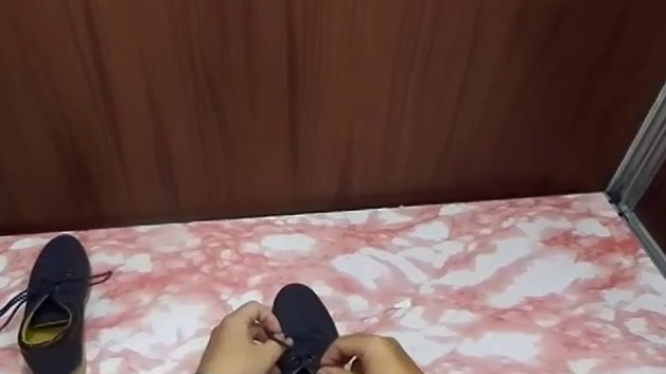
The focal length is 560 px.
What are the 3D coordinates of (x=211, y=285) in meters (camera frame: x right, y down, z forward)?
(-0.184, 0.150, 0.824)

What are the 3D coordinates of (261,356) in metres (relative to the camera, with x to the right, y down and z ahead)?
(-0.077, 0.181, 0.586)

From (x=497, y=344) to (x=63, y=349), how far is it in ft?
1.883

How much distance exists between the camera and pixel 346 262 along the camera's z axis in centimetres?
87.7

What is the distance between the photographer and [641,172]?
3.320ft

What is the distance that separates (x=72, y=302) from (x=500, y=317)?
1.933 feet

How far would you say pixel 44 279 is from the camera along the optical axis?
726 millimetres

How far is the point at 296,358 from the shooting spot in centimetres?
64.7

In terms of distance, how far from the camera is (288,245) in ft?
2.943

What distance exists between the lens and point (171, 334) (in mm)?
756

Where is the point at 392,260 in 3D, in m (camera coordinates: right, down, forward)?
(0.089, 0.114, 0.885)

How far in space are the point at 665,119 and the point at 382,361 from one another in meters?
0.638

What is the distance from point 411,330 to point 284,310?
180 millimetres

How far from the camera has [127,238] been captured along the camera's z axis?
0.883 meters

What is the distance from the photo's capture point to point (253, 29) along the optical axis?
28.86 inches

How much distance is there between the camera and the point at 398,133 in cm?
89.6
